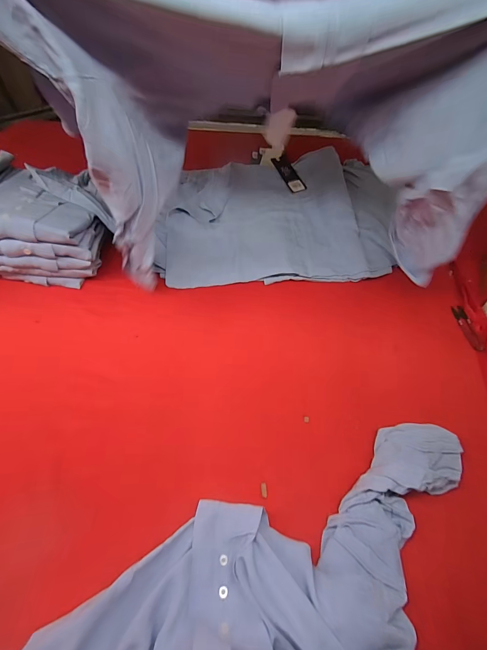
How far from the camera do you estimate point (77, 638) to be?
316 millimetres

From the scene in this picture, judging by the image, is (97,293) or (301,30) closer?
(301,30)

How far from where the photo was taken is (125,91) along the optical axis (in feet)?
1.096

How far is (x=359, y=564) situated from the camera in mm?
350

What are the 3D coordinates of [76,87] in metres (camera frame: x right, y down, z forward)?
(-0.158, -0.226, 0.275)

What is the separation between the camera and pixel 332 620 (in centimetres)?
31.1

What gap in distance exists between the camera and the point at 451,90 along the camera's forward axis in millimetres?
335

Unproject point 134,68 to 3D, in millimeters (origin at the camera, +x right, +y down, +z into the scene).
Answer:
(-130, -304, 343)

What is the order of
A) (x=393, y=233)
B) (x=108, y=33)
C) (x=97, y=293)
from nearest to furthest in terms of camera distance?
1. (x=108, y=33)
2. (x=393, y=233)
3. (x=97, y=293)

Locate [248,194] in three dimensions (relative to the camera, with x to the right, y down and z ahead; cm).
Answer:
(1.3, -31.6, 70.6)

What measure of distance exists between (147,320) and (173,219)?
242mm

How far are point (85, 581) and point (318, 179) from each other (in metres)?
0.891

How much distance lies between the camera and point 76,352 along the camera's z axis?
49.0cm

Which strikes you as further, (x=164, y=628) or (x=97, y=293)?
(x=97, y=293)

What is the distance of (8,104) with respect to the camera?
1.097 metres

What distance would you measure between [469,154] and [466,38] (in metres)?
0.115

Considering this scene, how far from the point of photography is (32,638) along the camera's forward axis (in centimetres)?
31.6

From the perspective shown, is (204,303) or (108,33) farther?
(204,303)

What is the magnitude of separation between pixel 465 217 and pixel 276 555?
1.648 ft

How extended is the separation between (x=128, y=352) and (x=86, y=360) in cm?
6.8

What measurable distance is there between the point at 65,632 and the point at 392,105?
76.1 cm

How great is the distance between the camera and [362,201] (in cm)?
69.9

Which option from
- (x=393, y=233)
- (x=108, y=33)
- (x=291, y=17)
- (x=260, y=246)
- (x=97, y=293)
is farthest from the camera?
(x=260, y=246)
